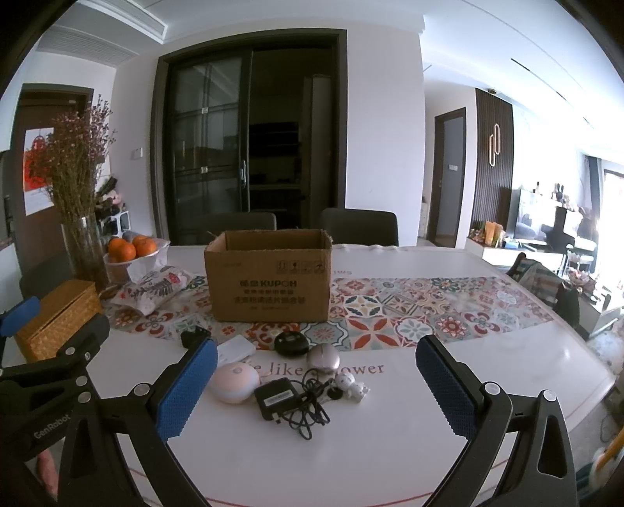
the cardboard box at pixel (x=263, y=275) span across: 0.225 meters
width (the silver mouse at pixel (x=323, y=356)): 0.050 meters
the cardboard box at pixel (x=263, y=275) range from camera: 0.414 meters
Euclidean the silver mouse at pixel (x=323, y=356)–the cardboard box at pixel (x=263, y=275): 0.173 meters
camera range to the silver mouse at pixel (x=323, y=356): 0.344 meters
